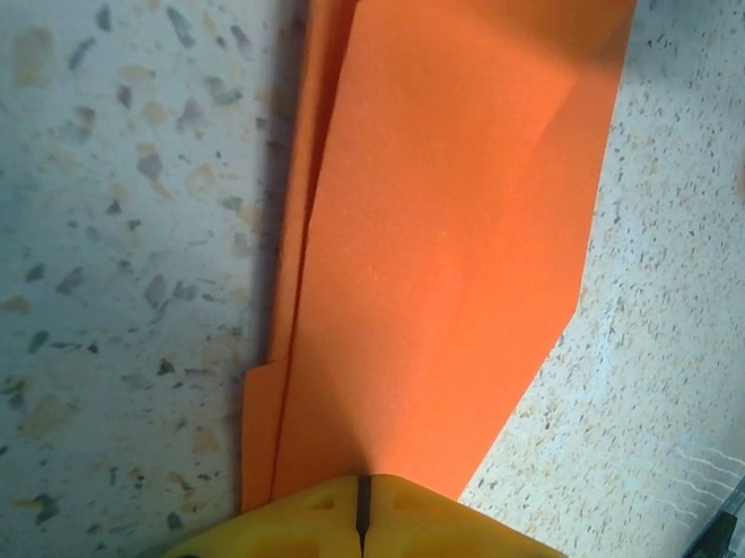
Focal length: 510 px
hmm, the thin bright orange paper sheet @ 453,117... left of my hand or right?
right
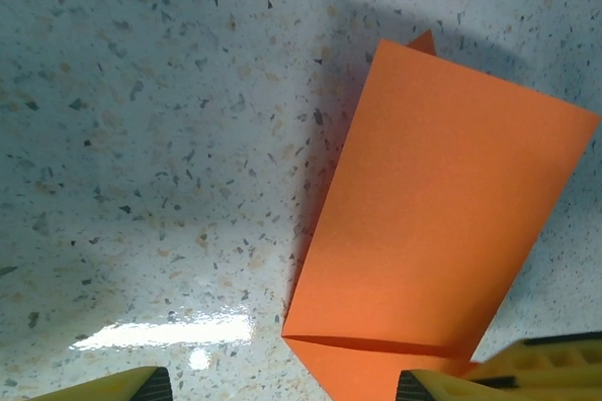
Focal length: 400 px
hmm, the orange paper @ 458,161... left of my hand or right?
right
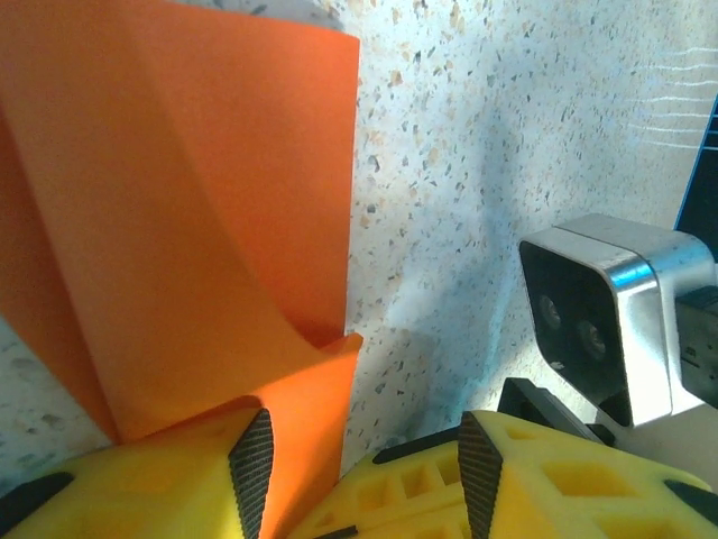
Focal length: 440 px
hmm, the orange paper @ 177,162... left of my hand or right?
left
